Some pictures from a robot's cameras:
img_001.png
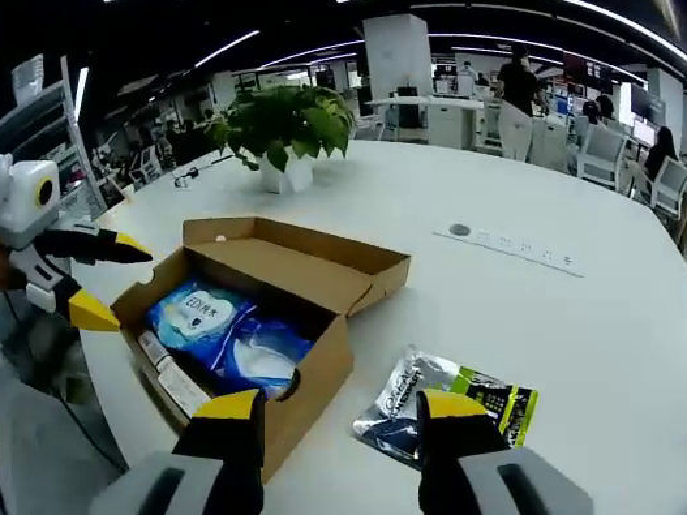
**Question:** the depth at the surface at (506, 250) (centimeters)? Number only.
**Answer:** 40.6

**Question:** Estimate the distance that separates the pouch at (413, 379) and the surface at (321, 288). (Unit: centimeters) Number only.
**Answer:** 13.6

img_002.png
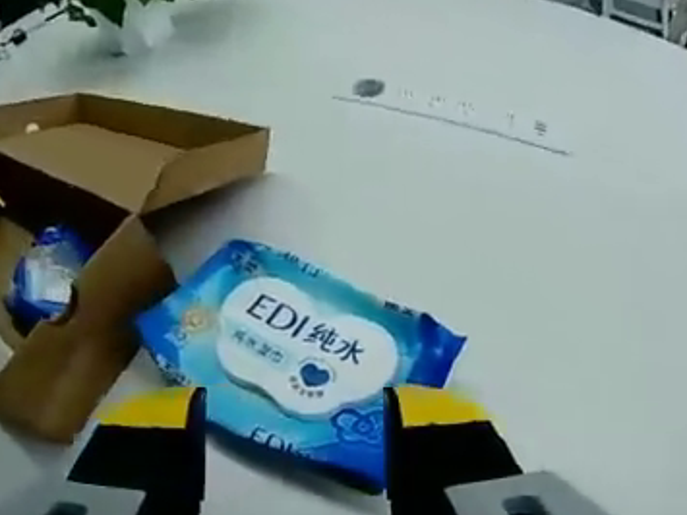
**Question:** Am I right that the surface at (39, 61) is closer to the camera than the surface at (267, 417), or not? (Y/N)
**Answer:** N

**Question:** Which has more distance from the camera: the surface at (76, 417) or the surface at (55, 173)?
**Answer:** surface at (55, 173)

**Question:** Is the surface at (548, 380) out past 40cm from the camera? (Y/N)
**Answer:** N

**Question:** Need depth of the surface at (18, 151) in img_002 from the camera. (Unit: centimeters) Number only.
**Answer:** 29.3

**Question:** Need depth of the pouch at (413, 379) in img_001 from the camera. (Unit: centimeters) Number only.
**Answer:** 25.4

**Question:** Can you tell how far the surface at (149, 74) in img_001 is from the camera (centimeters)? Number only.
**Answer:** 377.7

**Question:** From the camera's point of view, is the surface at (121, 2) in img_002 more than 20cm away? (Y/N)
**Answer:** Y

